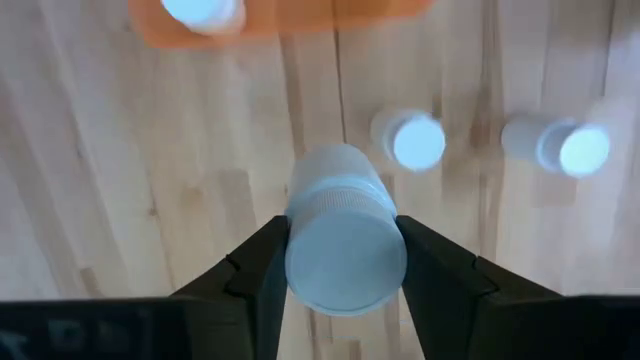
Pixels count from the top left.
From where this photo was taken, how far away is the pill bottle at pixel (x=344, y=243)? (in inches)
3.5

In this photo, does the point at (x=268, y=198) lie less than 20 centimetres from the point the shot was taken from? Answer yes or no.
No.

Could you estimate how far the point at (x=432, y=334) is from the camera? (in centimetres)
7.9

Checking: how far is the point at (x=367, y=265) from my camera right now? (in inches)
3.6

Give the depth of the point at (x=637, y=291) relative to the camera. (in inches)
13.4

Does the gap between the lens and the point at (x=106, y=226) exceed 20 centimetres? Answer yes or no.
Yes.

